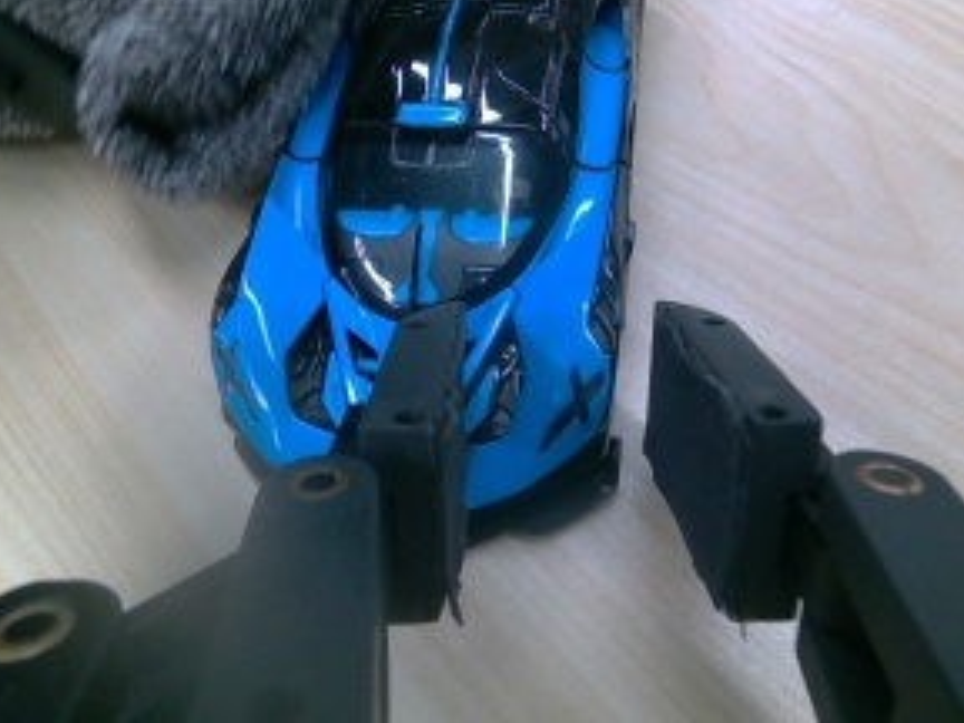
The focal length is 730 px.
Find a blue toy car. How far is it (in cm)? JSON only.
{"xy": [450, 195], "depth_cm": 12.2}
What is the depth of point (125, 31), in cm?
12.6
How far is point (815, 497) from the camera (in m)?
0.071
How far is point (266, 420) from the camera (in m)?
0.114
